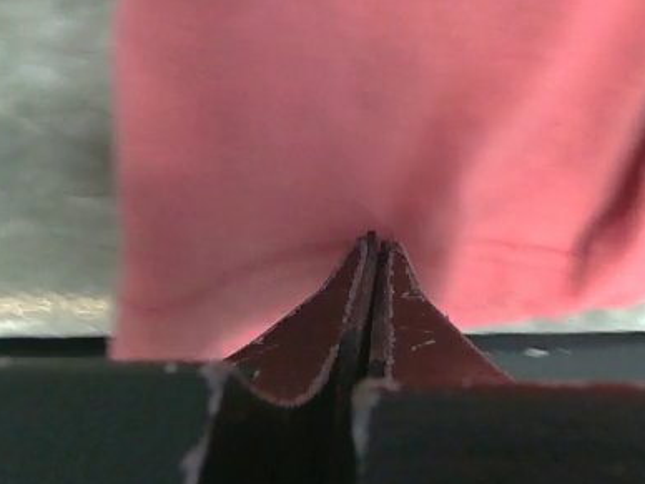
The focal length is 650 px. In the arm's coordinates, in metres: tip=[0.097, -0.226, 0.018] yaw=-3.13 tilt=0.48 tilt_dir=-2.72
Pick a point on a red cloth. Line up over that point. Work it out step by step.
Red cloth: at (592, 37)
Where the gripper would land: (375, 244)
Offset right in the image: about 0.051 m
Offset up in the image: about 0.041 m
Image right, in the arm's axes = (cos(yaw), sin(yaw)) = (cos(-3.13), sin(-3.13)) = (-1.000, -0.012)
Image up, in the arm's axes = (-sin(yaw), cos(yaw)) = (0.012, -1.000)
Move = offset right * image right + offset up * image up = 0.051 * (-1.000, -0.012) + 0.041 * (0.012, -1.000) = (-0.051, -0.042) m
Goal = tip + move = (0.097, -0.226) + (-0.051, -0.042) = (0.046, -0.268) m
Length of the move = sqrt((-0.051)^2 + (-0.042)^2) = 0.066 m
Lined up to begin with (within 0.02 m)? 0.066 >= 0.02, so no
